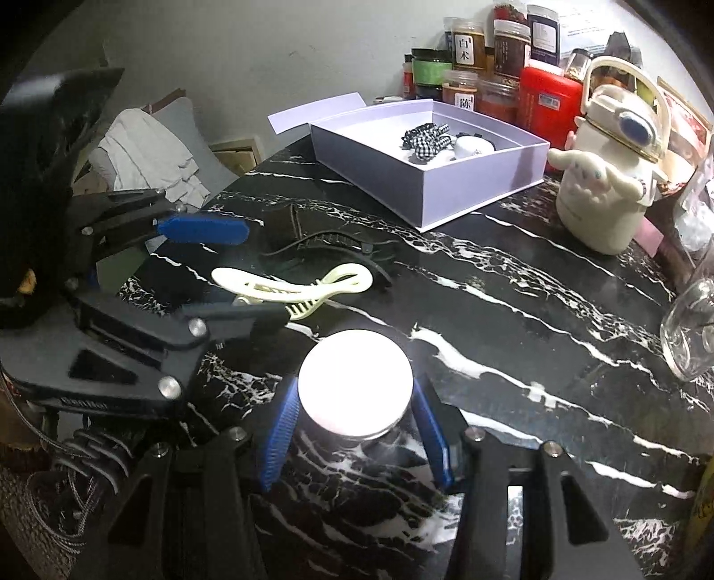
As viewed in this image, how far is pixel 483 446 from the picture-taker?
0.222ft

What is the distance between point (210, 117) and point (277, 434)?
1.219m

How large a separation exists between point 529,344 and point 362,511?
143 millimetres

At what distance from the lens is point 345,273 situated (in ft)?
0.529

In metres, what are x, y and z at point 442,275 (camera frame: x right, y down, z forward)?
(0.065, -0.025, 0.196)

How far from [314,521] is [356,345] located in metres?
0.098

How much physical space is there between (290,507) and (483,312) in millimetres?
171

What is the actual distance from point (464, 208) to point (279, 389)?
0.738 ft

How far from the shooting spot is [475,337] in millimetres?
163

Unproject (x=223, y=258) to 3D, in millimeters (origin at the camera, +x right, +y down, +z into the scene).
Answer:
(-128, -49, 243)

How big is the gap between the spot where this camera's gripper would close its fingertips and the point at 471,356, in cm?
7.6

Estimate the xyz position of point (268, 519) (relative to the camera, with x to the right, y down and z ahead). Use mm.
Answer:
(-47, 115, 112)

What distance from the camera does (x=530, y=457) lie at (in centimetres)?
6.5

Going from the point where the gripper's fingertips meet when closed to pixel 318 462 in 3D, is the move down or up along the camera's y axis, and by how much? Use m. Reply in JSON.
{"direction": "down", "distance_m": 0.046}

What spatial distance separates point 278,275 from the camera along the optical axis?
217 mm

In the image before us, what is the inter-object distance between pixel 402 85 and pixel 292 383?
0.667m

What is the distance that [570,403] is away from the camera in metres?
0.124

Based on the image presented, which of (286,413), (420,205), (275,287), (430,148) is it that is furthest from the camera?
(430,148)

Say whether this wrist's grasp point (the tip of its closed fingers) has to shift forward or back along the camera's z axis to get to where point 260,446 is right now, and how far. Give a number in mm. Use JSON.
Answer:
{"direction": "back", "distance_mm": 55}

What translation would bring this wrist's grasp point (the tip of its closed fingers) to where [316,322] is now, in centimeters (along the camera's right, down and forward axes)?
(-2.7, -2.7, 5.6)

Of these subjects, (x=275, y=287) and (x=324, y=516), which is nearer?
(x=324, y=516)

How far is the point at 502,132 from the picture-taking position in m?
0.280

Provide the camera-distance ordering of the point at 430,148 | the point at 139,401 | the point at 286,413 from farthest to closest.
the point at 430,148, the point at 286,413, the point at 139,401

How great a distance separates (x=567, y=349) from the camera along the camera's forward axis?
14.5cm

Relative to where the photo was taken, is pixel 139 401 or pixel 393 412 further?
pixel 393 412

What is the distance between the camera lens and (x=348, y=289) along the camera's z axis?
155 millimetres
